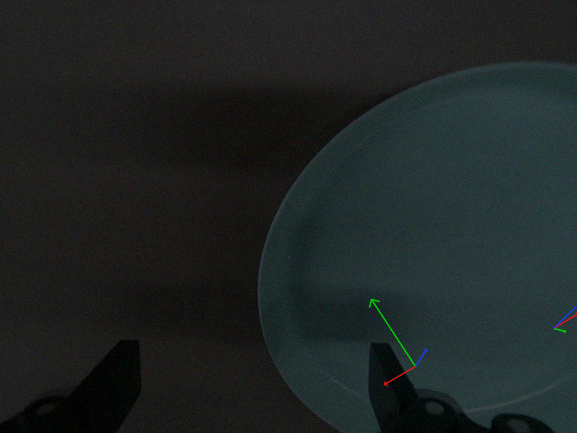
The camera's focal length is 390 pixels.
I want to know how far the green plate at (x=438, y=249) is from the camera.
Approximately 0.168 metres

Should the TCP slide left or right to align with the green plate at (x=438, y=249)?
Right

